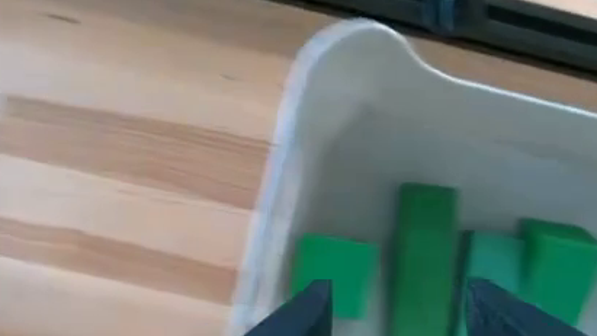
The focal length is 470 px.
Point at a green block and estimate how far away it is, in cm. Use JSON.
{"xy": [426, 213], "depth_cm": 20.8}
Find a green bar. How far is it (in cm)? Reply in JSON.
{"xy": [564, 253], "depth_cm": 20.5}
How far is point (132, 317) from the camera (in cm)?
21.1
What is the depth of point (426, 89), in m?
0.181
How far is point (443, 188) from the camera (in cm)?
21.1
